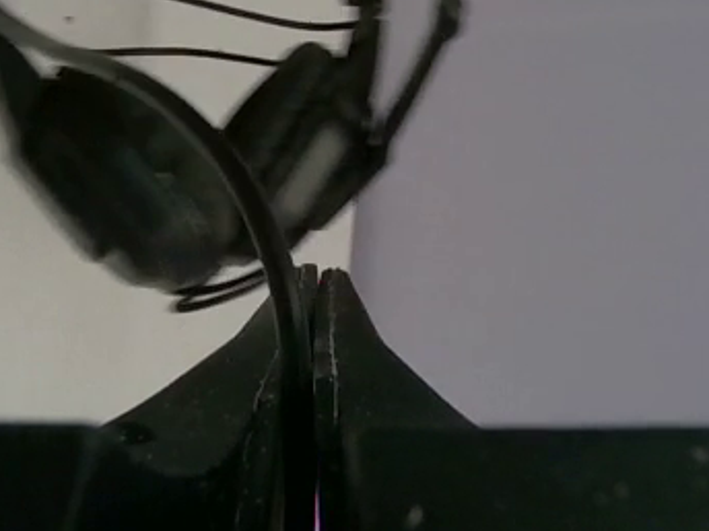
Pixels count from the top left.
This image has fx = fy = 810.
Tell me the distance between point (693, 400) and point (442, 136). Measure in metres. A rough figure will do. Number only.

0.31

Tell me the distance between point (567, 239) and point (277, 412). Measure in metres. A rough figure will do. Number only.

0.63

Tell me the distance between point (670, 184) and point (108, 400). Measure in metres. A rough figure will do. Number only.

0.46

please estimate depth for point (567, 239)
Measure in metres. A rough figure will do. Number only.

0.68

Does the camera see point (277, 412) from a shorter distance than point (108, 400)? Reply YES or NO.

YES

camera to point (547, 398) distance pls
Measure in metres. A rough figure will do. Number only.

0.69

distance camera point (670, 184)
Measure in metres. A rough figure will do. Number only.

0.64

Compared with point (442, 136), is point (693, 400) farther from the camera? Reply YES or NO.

NO

